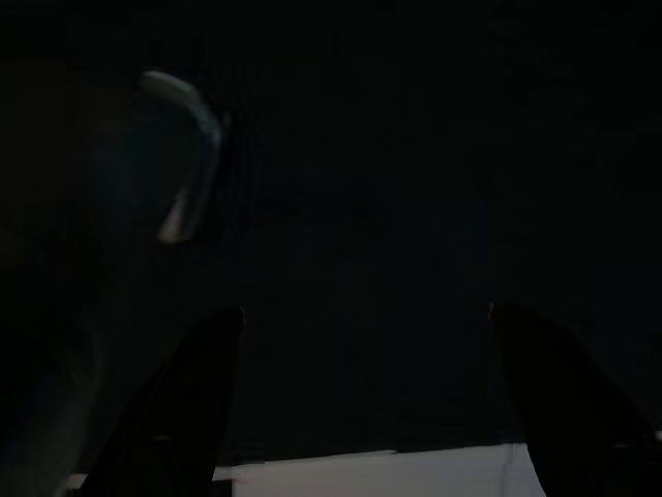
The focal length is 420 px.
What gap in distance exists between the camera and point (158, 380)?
75mm
